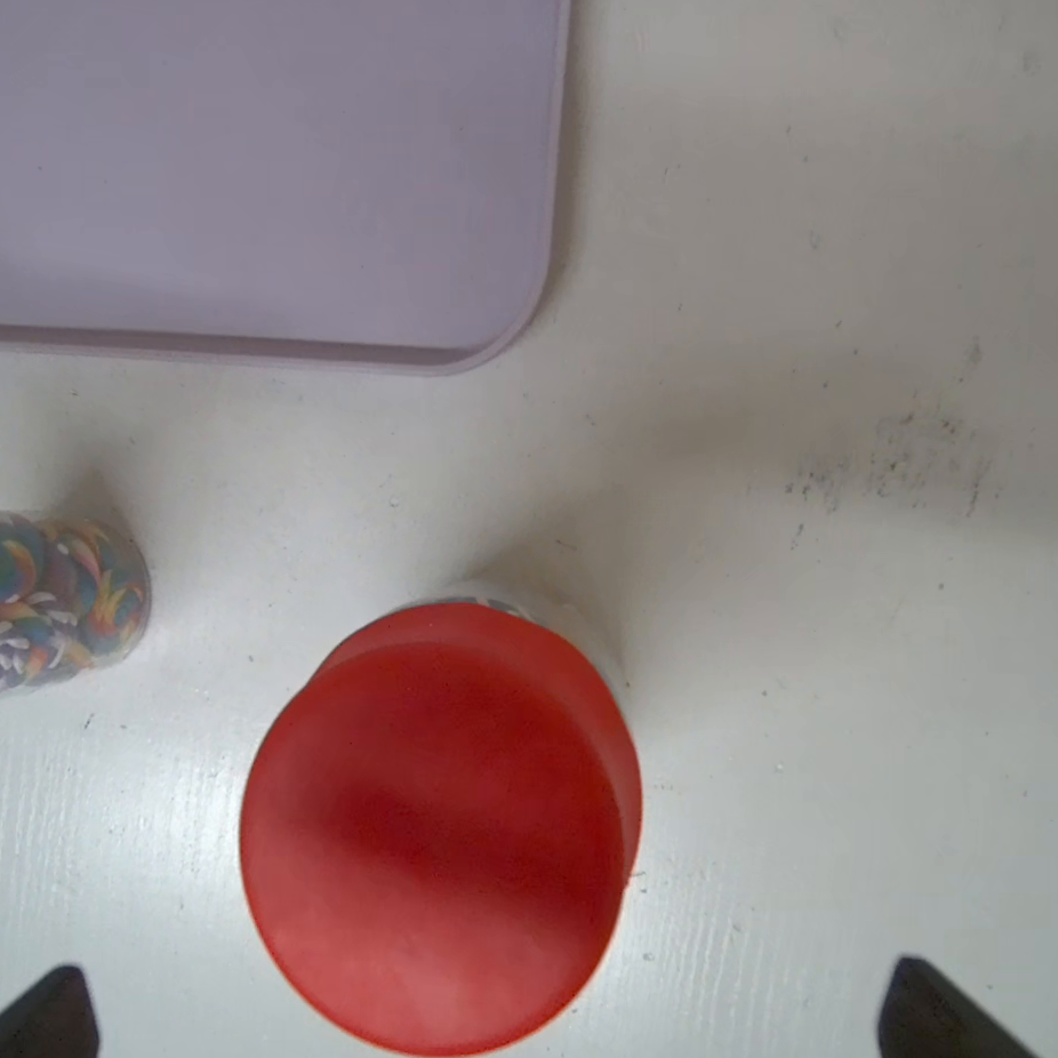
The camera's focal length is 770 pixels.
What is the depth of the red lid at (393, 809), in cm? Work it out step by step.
Physical size ≈ 6.6 cm
Endpoints: (256, 757), (624, 898)
Size in the image = √((624 − 256)² + (898 − 757)²) = 394 px
Depth = focal length × physical size ÷ size in the image = 770 × 6.6 ÷ 394 = 12.9 cm
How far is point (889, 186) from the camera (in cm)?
23.0
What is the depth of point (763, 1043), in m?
0.247
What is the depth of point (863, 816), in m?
0.239
